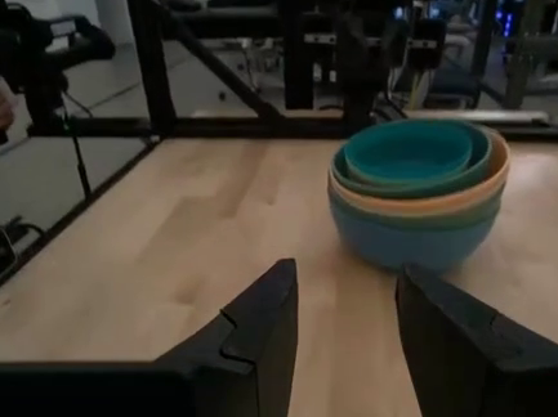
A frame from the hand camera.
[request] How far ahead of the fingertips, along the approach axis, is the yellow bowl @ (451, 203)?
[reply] 22.9 cm.
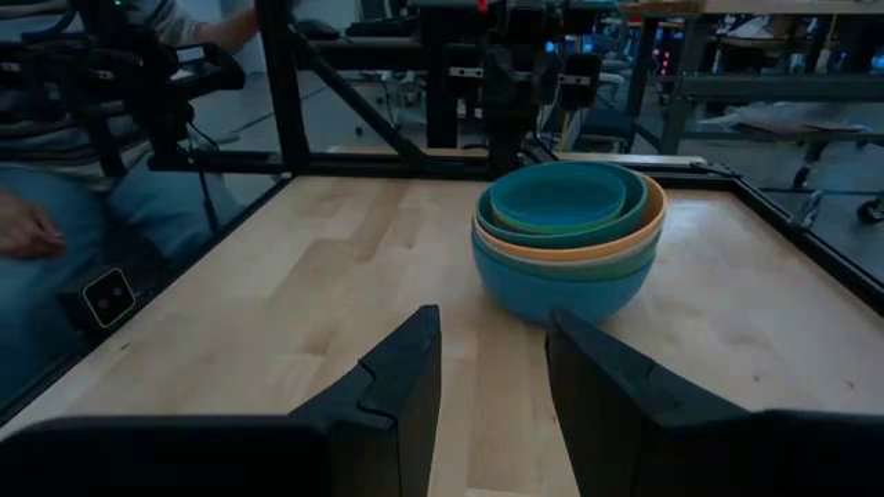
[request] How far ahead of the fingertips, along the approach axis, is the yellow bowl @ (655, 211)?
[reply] 26.1 cm.
